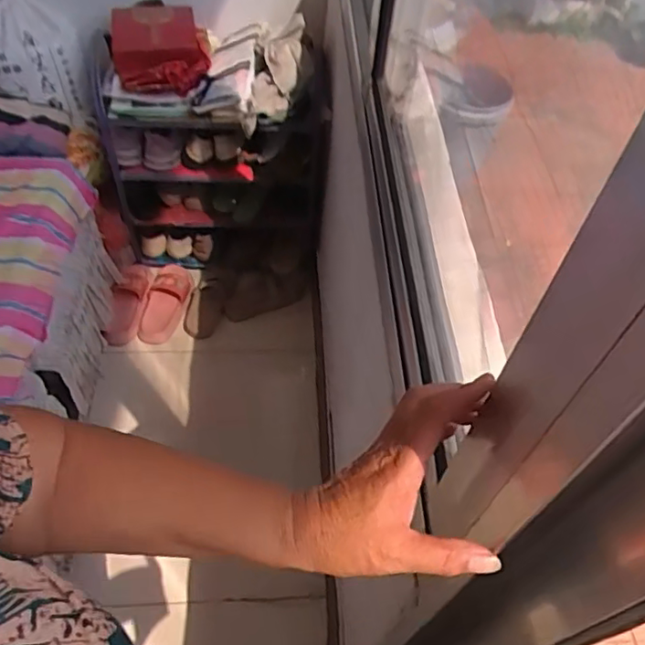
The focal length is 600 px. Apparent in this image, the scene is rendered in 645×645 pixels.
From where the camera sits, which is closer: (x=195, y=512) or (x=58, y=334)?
(x=195, y=512)

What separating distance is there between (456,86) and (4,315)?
3.406 feet

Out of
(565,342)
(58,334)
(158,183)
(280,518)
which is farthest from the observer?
(158,183)

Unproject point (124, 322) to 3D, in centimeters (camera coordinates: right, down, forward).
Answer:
(-48.6, 0.1, 148.4)

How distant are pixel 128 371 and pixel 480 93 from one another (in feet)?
3.492

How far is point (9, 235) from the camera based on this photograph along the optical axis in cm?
122.2

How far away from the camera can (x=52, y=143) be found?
142.4cm

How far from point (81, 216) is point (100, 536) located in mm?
1115

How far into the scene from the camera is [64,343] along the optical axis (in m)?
1.204

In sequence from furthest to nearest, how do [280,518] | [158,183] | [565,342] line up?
[158,183] > [280,518] > [565,342]

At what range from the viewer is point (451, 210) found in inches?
54.63

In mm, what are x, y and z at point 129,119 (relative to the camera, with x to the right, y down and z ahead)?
(-442, -465, 1380)

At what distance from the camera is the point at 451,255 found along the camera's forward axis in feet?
4.818

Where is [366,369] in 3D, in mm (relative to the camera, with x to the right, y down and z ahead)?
(125, 133, 1702)

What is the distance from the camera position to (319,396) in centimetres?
154.5

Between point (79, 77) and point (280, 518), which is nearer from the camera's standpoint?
point (280, 518)

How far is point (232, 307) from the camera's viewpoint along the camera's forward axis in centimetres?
155.1

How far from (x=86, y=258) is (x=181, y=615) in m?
0.786

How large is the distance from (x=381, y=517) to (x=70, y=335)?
1.041 m

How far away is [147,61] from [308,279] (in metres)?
0.632

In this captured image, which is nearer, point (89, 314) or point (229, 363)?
point (89, 314)

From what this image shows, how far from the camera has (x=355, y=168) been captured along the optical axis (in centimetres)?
142.1

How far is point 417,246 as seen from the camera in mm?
1388
